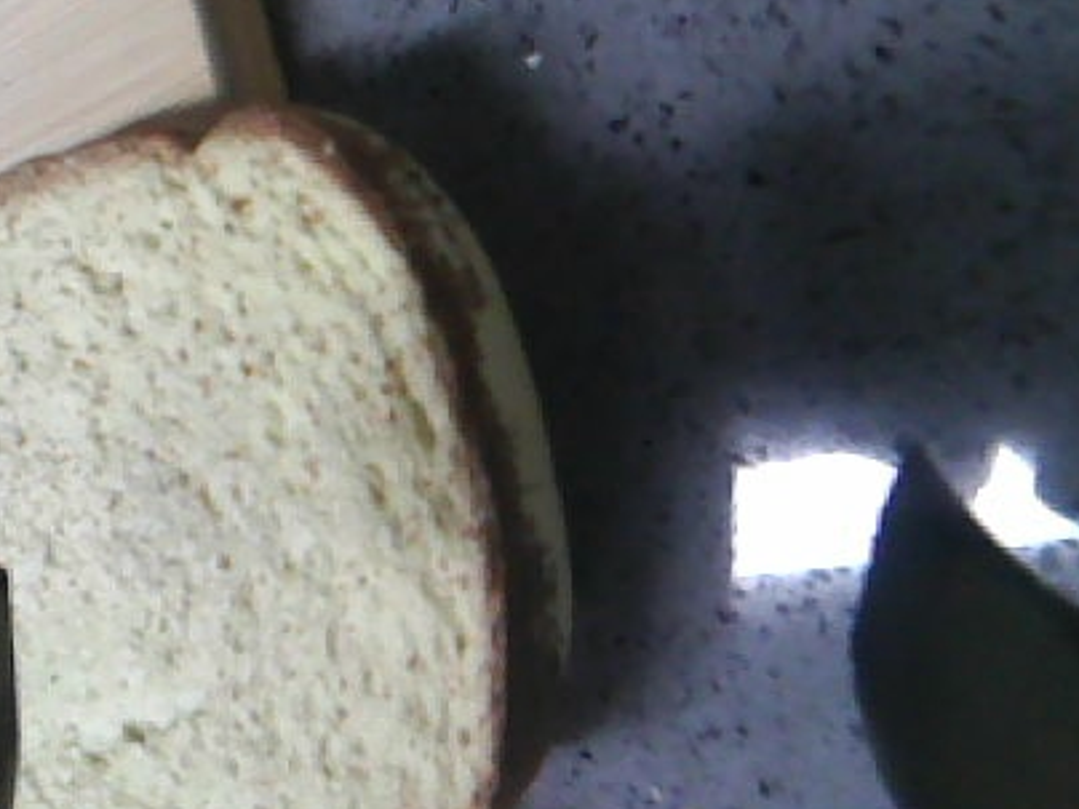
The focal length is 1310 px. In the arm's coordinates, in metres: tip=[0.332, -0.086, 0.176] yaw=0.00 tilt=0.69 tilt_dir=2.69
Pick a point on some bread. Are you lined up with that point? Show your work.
Bread: at (201, 377)
Going straight down, the gripper lands at: (745, 465)
Error right in the picture ≈ -0.063 m
Error up in the picture ≈ 0.011 m
Picture right, in the arm's axes = (cos(yaw), sin(yaw)) = (cos(0.00), sin(0.00)) = (1.000, 0.000)
Picture up, in the arm's axes = (-sin(yaw), cos(yaw)) = (0.000, 1.000)
Move = error right × picture right + error up × picture up = -0.063 × (1.000, 0.000) + 0.011 × (0.000, 1.000) = (-0.063, 0.011) m
New position = tip + move = (0.332, -0.086) + (-0.063, 0.011) = (0.269, -0.075) m
Length of the move = √((-0.063)² + 0.011²) = 0.064 m
Lined up (within 0.02 m)? 0.064 ≥ 0.02, so no
